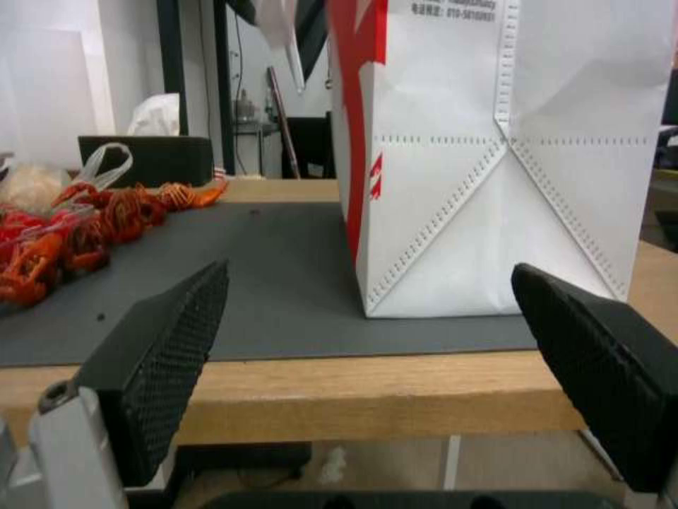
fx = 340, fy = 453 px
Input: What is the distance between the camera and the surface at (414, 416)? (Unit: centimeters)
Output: About 18.5 cm.
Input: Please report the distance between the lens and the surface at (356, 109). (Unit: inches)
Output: Looks like 9.7 in.
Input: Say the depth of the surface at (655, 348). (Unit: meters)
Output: It's roughly 0.077 m from the lens.
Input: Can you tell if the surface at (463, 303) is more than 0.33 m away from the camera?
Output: Nope
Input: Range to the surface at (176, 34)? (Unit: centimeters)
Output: Depth: 88.6 cm.
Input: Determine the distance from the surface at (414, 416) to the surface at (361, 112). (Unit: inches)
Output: It comes to 5.9 in.
